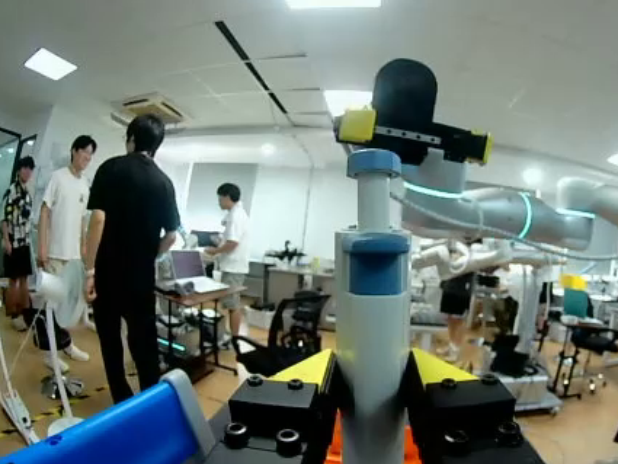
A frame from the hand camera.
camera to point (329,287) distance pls Its depth is about 413.4 centimetres.
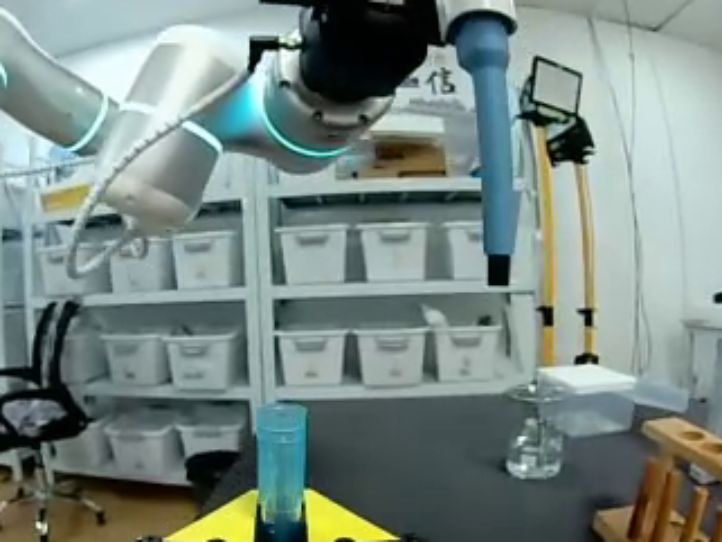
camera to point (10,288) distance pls Its depth is about 199.2 centimetres.
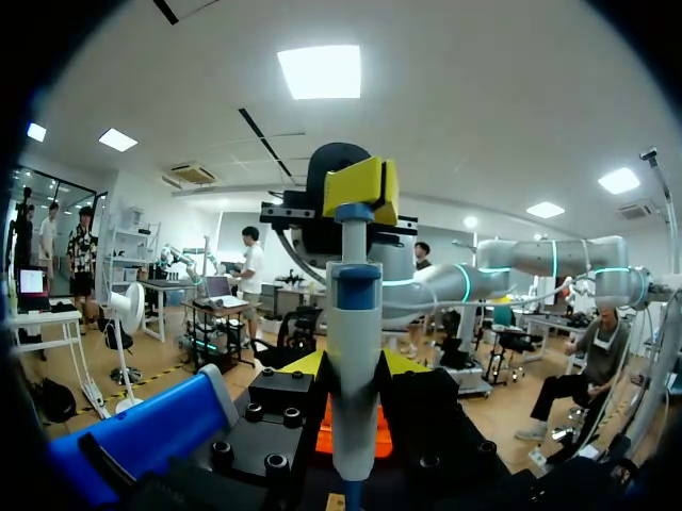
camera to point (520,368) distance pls Its depth is about 222.6 centimetres.
